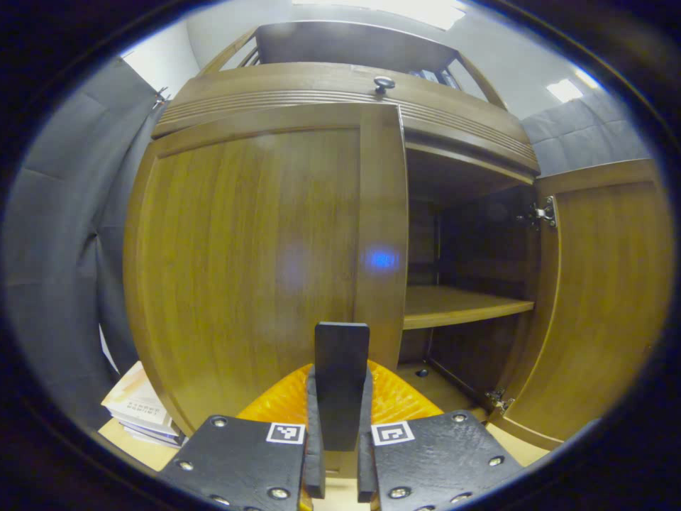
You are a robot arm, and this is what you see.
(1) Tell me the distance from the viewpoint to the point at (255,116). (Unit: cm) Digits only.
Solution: 17.1
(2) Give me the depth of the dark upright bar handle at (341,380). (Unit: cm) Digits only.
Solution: 12.1
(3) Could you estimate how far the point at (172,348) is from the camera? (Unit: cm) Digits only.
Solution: 18.1
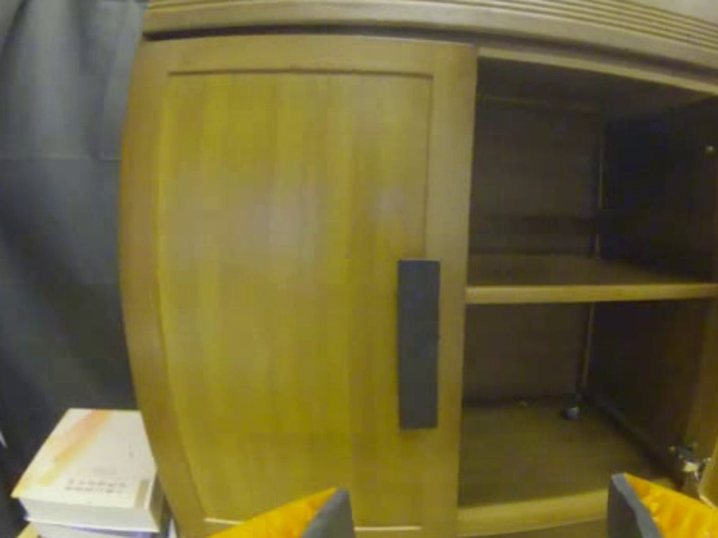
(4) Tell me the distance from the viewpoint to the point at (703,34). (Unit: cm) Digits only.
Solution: 34.0
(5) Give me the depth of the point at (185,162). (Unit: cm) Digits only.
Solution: 38.3
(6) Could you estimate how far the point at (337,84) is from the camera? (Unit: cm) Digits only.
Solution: 37.4
